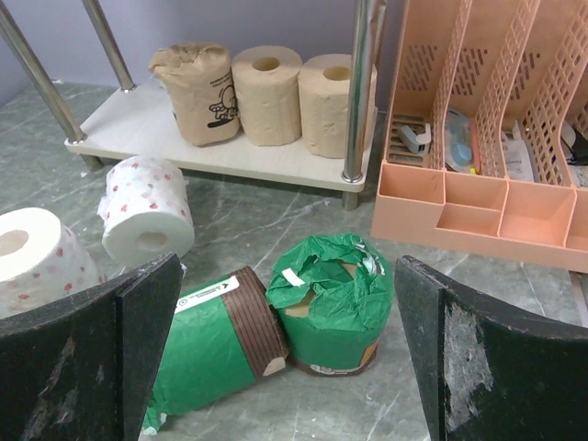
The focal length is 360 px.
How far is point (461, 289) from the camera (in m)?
0.104
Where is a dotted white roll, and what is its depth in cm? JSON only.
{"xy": [147, 216], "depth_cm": 43.8}
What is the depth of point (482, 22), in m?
0.559
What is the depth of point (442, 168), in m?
0.485
